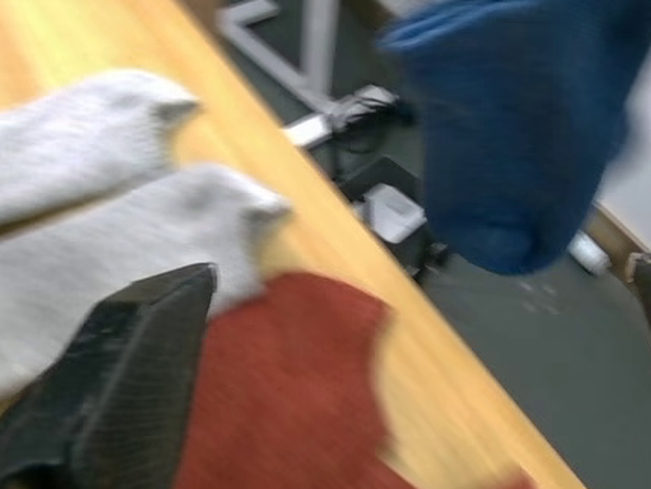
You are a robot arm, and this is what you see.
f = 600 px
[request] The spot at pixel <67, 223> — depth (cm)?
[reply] 29.3 cm from the camera.
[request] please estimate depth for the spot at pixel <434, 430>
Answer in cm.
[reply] Roughly 25.5 cm from the viewpoint.
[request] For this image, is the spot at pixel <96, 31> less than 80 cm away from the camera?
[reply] Yes.
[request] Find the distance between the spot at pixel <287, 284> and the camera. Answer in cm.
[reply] About 28.8 cm from the camera.
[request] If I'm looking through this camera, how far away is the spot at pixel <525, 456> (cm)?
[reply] Close to 25.0 cm.
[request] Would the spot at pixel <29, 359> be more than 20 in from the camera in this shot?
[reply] No.
